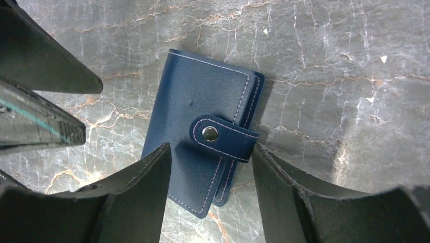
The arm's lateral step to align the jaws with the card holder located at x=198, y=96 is 0.4 in to the left.
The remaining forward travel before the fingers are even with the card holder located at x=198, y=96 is 1.0 in.
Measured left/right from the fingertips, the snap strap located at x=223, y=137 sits 0.3 in to the right.
